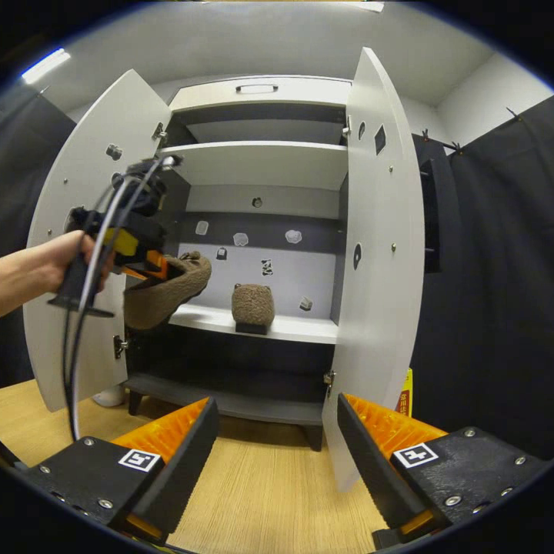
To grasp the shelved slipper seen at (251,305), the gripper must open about 70 millimetres.
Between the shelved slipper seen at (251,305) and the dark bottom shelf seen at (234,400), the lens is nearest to the shelved slipper.
